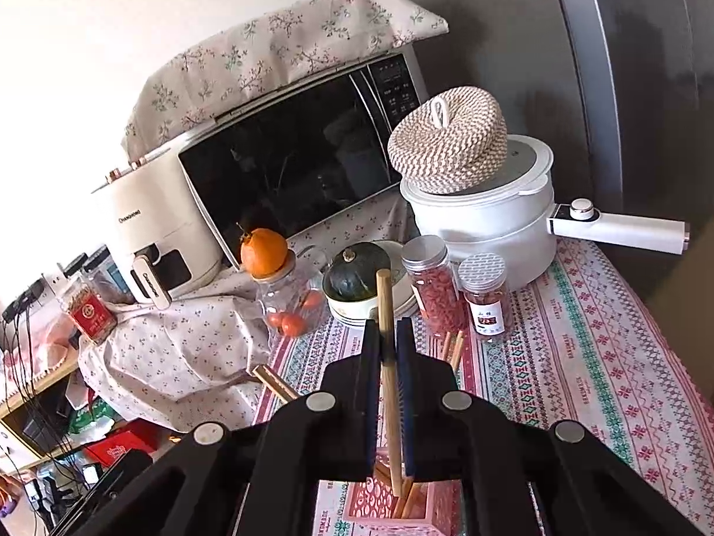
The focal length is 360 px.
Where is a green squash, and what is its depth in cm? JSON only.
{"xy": [351, 275], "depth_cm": 54.5}
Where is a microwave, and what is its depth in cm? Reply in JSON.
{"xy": [302, 153], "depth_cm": 61.1}
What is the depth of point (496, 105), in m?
0.43
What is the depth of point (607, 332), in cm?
40.2
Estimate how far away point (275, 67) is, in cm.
51.9
